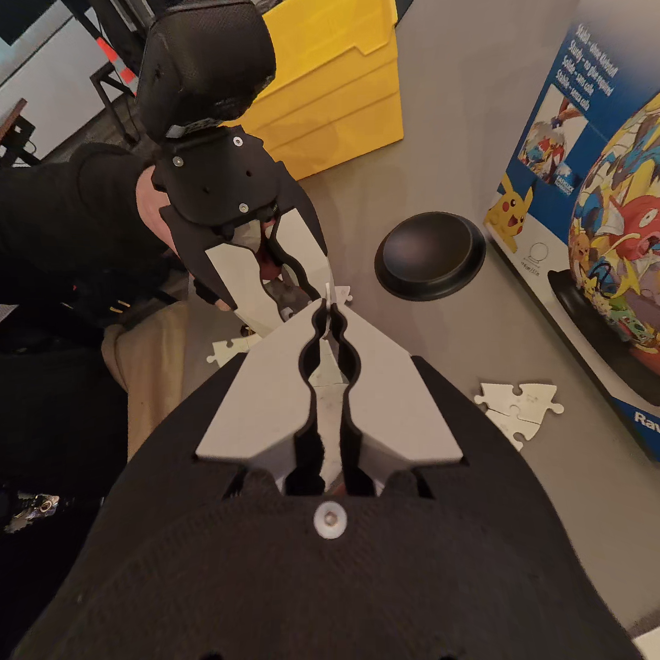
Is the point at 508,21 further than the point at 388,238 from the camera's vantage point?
Yes

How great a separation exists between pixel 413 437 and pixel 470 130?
335 millimetres

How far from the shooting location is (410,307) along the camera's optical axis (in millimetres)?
230

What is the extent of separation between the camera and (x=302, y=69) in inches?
16.06

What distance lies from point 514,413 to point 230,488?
178 mm

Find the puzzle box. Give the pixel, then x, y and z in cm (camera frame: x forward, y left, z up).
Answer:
[589, 214], at (13.6, -12.8, 5.7)

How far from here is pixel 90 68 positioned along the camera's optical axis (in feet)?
10.052

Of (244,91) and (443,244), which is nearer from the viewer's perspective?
(244,91)

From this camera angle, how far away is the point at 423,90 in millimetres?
336

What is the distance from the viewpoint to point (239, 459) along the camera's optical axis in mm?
63

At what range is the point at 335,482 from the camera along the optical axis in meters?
0.199

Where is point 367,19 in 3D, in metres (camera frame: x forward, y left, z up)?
(0.358, -0.049, 0.401)

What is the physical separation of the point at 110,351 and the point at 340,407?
0.341m

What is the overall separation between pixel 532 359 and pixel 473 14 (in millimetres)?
464

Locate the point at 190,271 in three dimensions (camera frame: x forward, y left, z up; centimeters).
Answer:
(17.0, 8.5, 3.6)

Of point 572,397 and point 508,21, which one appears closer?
point 572,397

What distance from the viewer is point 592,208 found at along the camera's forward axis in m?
0.135

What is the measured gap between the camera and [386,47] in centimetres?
23.7

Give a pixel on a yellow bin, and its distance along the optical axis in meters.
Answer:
[328, 89], 0.264 meters
